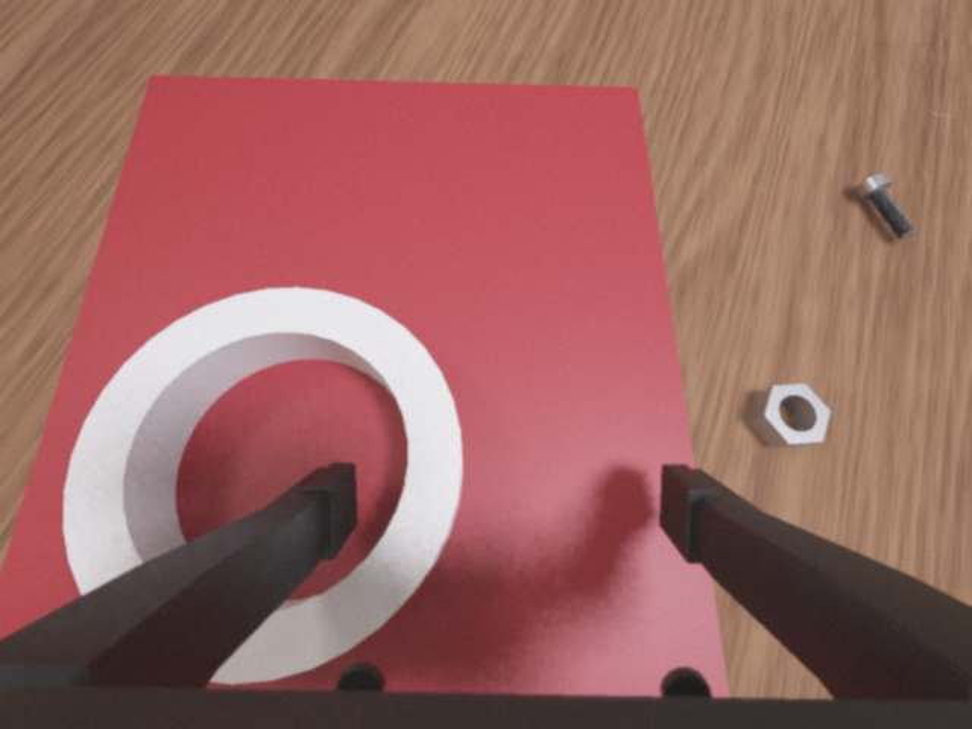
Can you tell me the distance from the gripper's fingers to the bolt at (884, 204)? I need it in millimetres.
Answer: About 190 mm.
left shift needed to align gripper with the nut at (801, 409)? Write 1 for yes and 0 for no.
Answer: 0
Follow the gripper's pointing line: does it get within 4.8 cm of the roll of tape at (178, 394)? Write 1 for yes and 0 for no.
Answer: 0
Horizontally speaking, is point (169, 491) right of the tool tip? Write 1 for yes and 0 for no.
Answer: 0
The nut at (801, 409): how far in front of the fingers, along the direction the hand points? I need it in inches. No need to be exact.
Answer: About 1 in.
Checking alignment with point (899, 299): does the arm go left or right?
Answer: Right.
